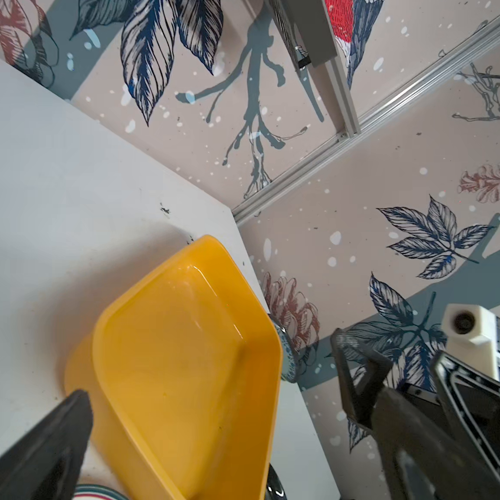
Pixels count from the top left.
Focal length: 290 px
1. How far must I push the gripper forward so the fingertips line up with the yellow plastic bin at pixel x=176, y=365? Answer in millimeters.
Approximately 216 mm
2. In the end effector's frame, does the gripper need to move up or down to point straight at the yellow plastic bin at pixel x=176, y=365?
Down
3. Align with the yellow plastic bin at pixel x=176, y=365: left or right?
Left
